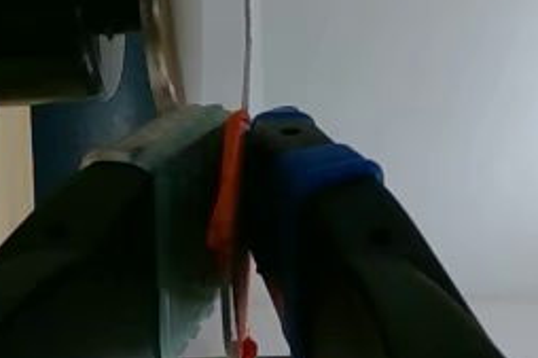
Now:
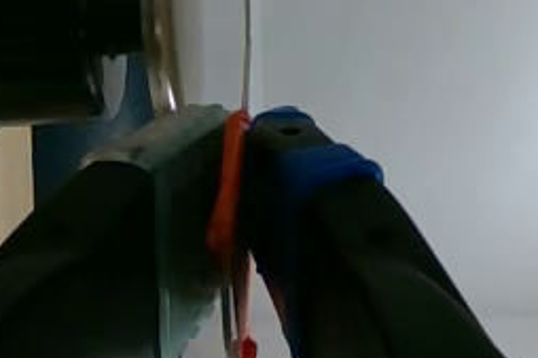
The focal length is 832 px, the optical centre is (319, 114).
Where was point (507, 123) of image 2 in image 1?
[507, 108]
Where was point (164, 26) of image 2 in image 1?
[162, 6]
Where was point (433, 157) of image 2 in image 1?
[433, 142]
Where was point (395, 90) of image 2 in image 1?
[395, 74]
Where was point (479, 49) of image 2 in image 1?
[480, 34]
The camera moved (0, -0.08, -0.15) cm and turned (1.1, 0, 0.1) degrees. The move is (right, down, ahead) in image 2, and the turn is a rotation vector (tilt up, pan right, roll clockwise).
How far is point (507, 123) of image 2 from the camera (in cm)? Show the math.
Match in image 1: (507, 108)
Lens distortion: small
Corrected for the turn = (507, 108) rotated by (-1.1, 0, -0.1) degrees = (507, 124)
Shift in y = 124 - 123 = 1 px, too small to triangulate
Depth by eye ~ 172.7 cm
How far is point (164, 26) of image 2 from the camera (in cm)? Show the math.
Match in image 1: (162, 6)
Lens distortion: small
Corrected for the turn = (162, 6) rotated by (-1.1, 0, -0.1) degrees = (162, 22)
Shift in y = 22 - 26 = -4 px, too small to triangulate
Depth by eye ~ 13.5 cm
